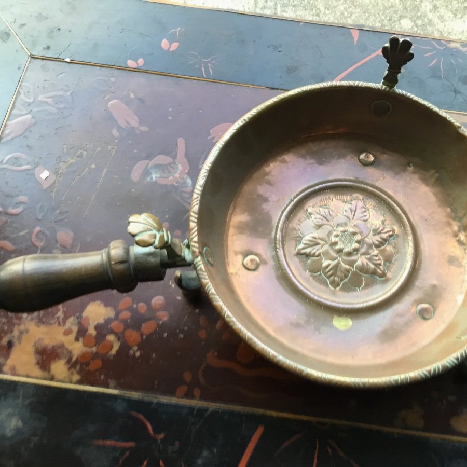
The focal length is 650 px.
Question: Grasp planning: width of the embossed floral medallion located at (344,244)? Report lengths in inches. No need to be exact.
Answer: About 3 in across.

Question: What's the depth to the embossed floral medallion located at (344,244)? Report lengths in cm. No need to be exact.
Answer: The embossed floral medallion located at (344,244) sits about 44 cm away.

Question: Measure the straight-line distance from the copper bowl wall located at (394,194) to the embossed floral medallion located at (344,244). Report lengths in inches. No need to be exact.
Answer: Approximately 2 in.

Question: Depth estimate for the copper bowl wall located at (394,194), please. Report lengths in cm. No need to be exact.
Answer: Roughly 46 cm from the viewpoint.

